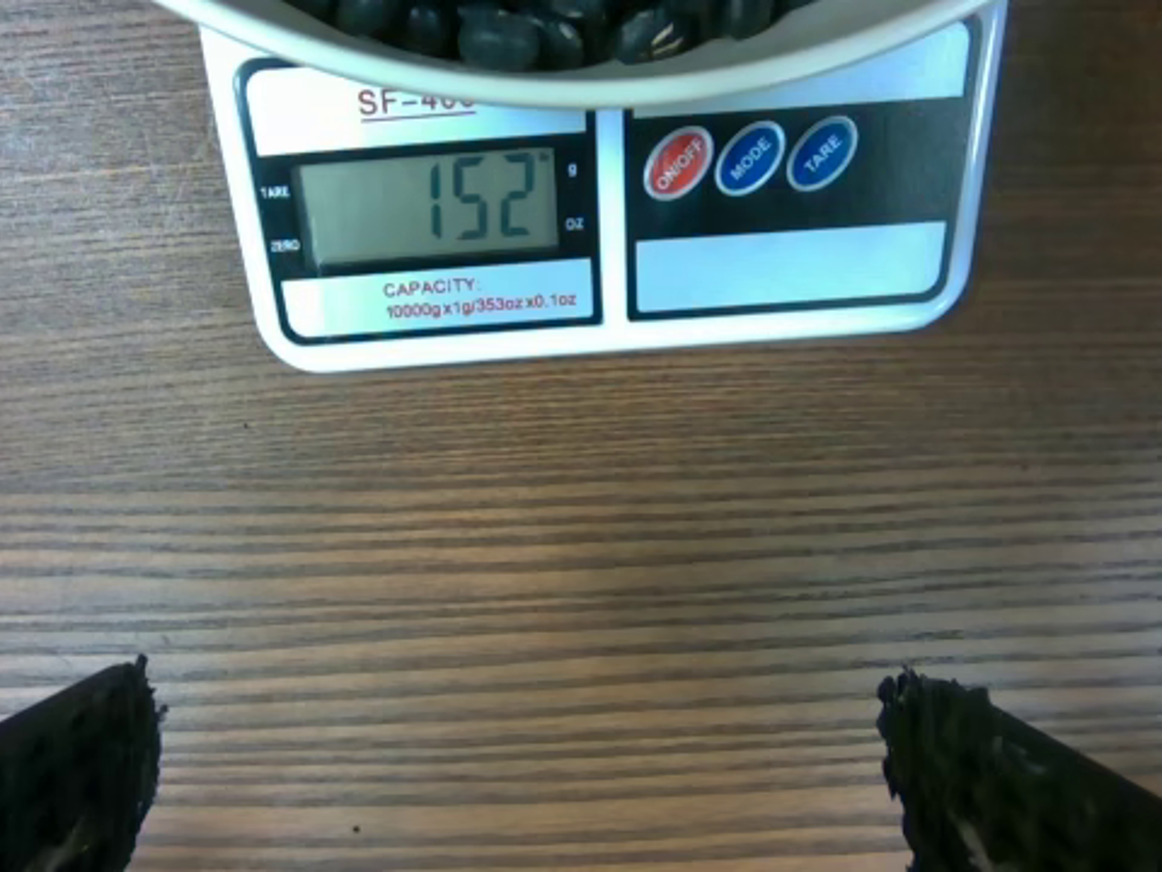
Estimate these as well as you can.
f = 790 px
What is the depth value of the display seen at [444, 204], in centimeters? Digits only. 15.8
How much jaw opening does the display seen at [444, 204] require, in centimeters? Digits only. 1.9
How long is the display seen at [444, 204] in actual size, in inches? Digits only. 2.0
